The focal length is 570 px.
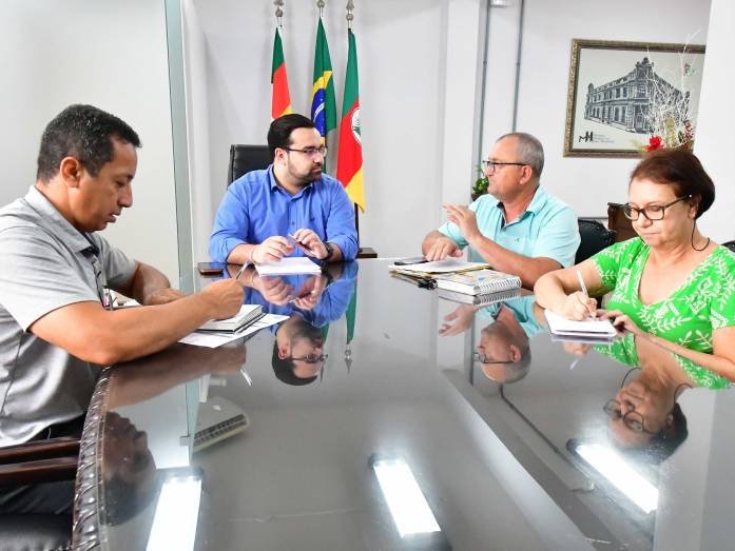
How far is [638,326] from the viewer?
1507 mm

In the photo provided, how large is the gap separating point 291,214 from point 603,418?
75.7 inches

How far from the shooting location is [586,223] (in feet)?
7.58

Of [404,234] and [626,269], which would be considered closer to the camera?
[626,269]

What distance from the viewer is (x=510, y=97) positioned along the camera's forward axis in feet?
16.0

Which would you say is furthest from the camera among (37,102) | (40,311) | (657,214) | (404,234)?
(404,234)

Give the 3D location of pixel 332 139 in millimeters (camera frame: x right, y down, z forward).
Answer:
(-283, -1104, 4655)

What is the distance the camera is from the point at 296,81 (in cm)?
455

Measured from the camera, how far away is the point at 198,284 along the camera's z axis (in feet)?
6.23

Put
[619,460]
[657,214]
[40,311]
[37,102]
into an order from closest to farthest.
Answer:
[619,460], [40,311], [657,214], [37,102]

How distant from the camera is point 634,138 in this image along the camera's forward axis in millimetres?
5142

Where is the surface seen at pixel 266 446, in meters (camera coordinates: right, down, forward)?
(-0.13, 0.23, 0.76)

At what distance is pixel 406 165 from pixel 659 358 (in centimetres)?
387

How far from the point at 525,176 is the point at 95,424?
1.89 metres

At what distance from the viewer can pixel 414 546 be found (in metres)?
0.55

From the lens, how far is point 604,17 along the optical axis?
488 centimetres

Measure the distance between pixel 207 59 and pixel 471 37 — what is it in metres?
2.07

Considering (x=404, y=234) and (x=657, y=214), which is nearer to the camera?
(x=657, y=214)

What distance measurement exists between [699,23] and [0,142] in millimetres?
5643

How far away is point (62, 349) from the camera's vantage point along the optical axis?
44.8 inches

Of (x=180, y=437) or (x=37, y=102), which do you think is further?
(x=37, y=102)

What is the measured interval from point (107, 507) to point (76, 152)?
0.83 meters

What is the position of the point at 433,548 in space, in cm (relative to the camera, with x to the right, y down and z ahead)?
(6, 26, 55)
